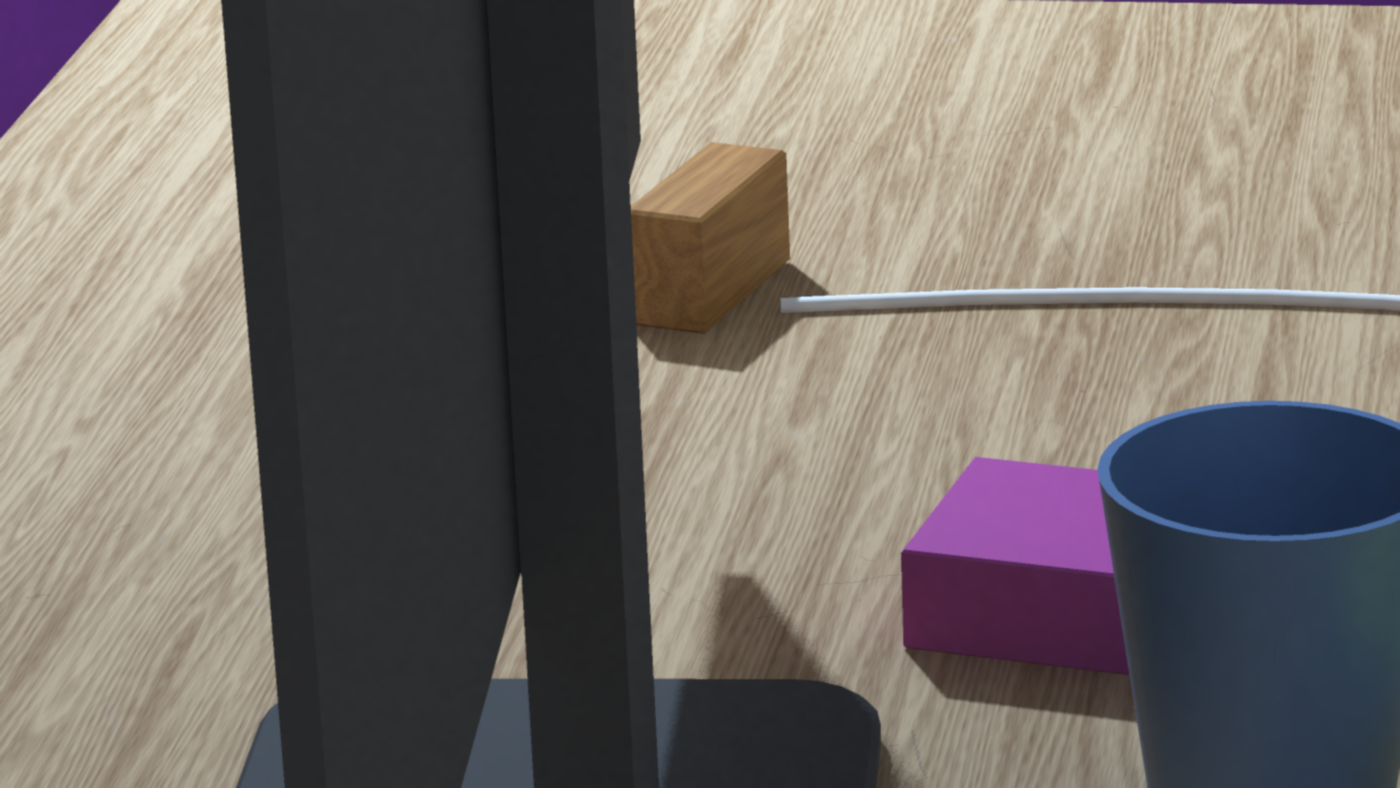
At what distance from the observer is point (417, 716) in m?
1.07

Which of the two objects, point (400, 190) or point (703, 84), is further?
point (703, 84)

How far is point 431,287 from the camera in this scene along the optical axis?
43.09 inches

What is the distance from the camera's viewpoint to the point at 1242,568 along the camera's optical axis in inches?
49.10

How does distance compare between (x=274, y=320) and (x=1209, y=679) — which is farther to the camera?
(x=1209, y=679)

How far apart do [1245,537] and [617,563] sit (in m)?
0.16

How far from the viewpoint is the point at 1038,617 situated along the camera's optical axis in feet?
4.61

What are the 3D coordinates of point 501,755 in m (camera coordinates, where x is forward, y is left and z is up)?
(1.351, 0.053, -0.097)

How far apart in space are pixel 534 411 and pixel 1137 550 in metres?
0.16

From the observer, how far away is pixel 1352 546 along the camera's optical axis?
1.25 meters

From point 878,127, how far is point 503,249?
0.64 meters

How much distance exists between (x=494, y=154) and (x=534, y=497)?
0.09 metres

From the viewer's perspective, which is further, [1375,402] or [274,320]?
[1375,402]

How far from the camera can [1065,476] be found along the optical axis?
1.46 meters

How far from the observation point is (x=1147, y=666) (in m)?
1.28

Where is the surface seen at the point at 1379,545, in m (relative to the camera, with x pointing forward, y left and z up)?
(1.250, -0.168, -0.038)

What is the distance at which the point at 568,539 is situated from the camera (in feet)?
4.02

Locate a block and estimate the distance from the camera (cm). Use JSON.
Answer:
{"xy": [709, 236], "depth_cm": 163.9}
